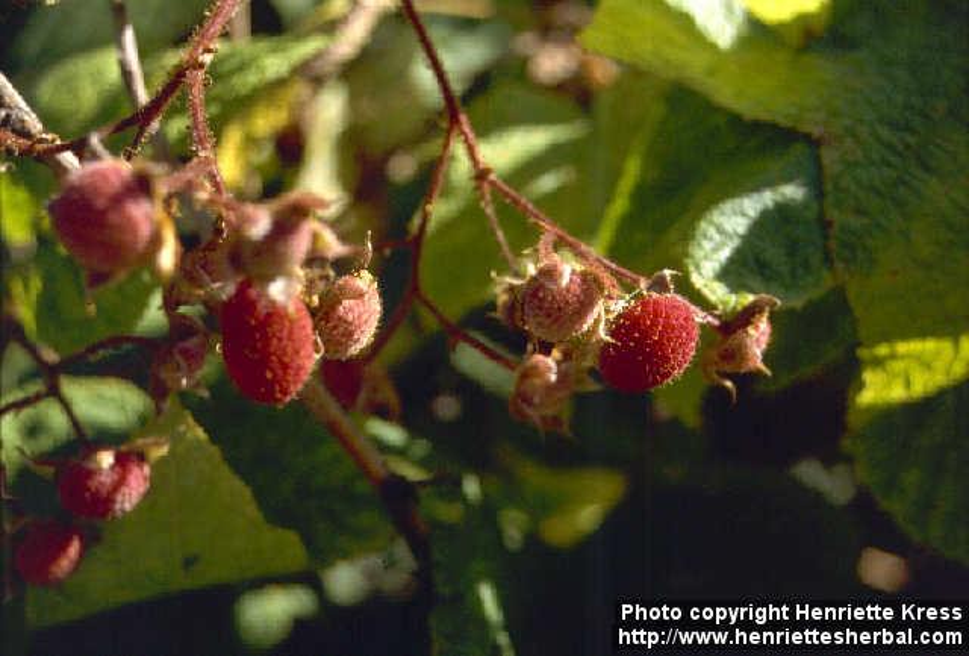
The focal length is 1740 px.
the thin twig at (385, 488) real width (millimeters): 4
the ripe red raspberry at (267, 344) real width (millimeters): 11
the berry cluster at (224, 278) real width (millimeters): 30
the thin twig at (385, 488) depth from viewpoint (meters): 0.279
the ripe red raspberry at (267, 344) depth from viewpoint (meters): 0.209
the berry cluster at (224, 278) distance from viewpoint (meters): 0.216
